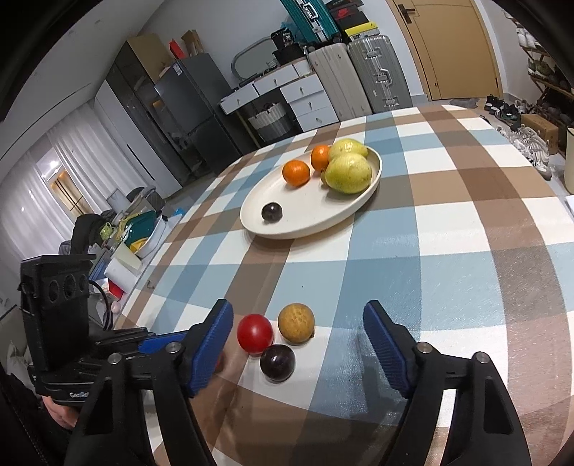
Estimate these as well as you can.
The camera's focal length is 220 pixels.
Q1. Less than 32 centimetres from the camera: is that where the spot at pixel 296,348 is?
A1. yes

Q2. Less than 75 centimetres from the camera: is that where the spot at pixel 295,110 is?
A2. no

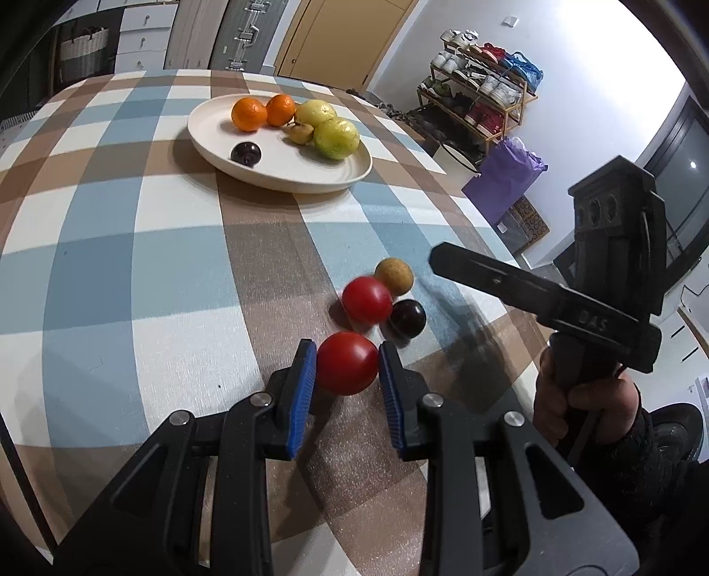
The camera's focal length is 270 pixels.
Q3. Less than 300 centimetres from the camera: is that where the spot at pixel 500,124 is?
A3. yes

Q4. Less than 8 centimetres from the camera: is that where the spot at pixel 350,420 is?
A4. no

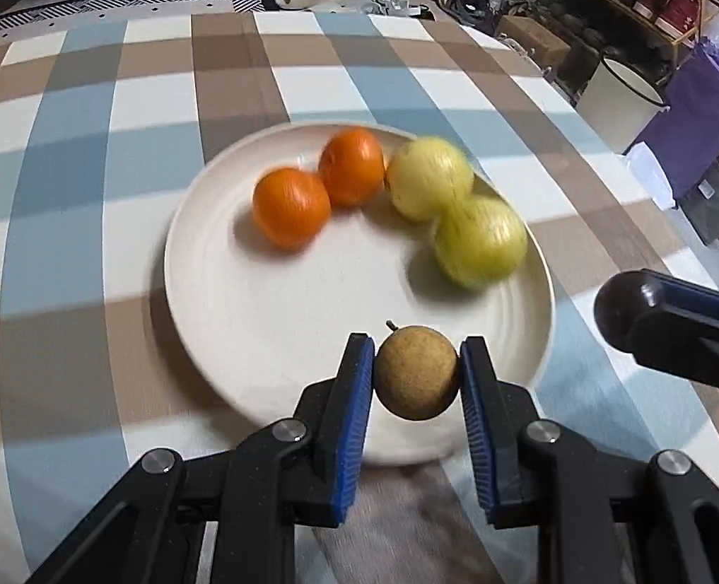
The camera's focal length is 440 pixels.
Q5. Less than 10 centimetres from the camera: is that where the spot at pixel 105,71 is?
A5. no

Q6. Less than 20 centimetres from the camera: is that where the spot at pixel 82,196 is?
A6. no

